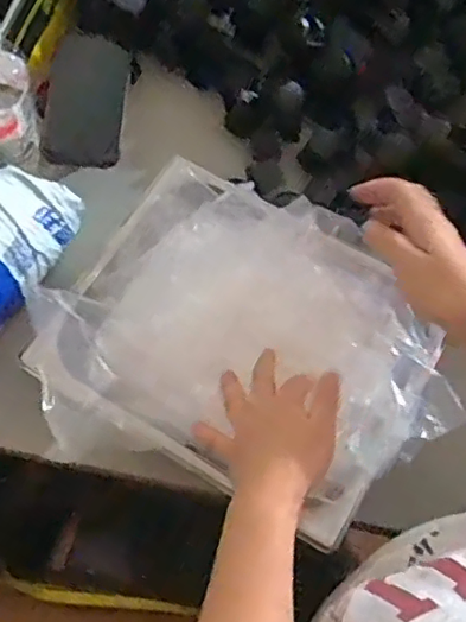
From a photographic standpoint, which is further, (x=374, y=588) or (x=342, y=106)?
(x=342, y=106)

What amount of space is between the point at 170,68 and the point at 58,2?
139 millimetres

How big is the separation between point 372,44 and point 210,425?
0.459m

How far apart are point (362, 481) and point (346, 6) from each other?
0.523 m

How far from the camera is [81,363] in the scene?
581 mm

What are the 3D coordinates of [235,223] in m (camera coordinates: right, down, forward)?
(0.003, -0.081, 0.640)

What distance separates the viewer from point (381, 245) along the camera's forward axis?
48.8cm

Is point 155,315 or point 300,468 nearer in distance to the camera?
point 300,468

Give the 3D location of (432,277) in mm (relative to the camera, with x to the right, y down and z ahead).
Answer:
(143, -24, 480)

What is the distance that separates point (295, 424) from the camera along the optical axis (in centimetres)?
50.3

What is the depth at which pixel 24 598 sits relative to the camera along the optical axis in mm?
645

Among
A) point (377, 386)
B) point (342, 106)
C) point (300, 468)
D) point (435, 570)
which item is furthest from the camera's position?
point (342, 106)

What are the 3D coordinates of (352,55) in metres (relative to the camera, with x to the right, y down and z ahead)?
(0.132, -0.279, 0.749)

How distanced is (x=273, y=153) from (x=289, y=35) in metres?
0.127

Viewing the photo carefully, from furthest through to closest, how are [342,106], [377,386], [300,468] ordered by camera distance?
[342,106] → [377,386] → [300,468]

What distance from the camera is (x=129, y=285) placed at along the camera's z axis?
0.604 meters

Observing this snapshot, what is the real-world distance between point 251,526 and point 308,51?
0.527m

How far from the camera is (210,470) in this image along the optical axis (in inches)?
22.73

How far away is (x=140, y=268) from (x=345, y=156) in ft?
0.894

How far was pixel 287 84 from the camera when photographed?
2.469 feet

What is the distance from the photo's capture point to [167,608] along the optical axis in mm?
675

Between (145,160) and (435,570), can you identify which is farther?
(145,160)

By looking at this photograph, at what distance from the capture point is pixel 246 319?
0.606 meters
